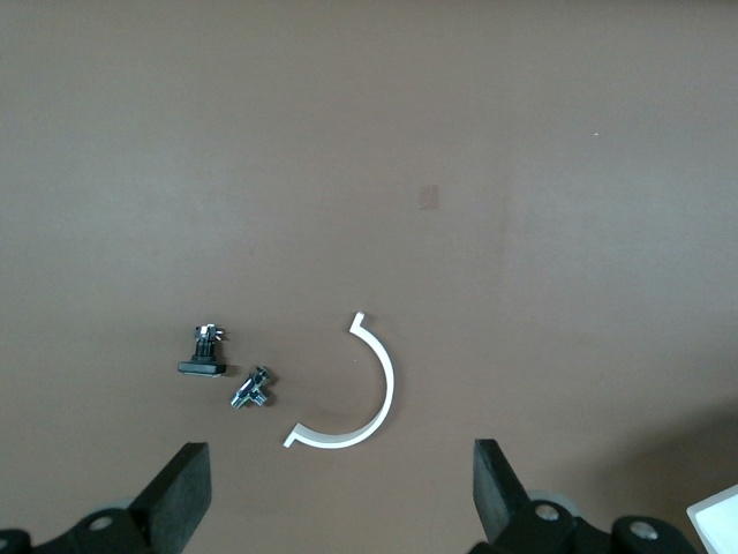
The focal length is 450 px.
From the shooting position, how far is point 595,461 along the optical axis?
1.814 feet

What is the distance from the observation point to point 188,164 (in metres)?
0.576

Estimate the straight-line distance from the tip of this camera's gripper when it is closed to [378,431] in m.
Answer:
0.430

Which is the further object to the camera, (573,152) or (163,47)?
(163,47)

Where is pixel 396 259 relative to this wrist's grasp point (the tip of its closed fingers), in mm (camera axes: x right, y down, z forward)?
(40, -91, 396)

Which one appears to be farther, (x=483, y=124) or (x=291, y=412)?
(x=291, y=412)

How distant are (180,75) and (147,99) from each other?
0.054m

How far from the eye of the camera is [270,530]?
0.592 metres

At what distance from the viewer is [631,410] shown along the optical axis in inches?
21.51

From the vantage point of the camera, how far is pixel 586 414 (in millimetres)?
551

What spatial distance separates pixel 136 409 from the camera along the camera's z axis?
1.966ft

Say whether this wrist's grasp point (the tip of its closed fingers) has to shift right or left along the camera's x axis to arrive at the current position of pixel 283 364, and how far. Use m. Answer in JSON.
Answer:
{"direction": "left", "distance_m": 0.106}

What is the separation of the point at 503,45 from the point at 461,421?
0.466 metres

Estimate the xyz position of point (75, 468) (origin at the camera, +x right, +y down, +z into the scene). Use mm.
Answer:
(-410, 256, 611)

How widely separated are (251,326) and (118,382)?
204 mm

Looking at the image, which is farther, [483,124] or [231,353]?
[231,353]

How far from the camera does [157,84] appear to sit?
574 millimetres

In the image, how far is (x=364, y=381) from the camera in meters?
0.572

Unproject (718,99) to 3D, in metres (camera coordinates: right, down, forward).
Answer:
(0.406, -0.213, 0.520)

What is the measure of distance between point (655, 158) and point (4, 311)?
34.15 inches

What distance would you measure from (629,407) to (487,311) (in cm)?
21.1

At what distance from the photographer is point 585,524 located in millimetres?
109

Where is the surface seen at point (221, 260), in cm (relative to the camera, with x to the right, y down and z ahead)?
(-19.5, -2.8, 57.9)

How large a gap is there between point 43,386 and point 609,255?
76.4 centimetres

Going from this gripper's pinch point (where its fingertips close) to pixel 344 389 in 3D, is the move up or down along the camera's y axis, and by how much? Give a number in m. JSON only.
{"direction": "down", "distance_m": 0.076}
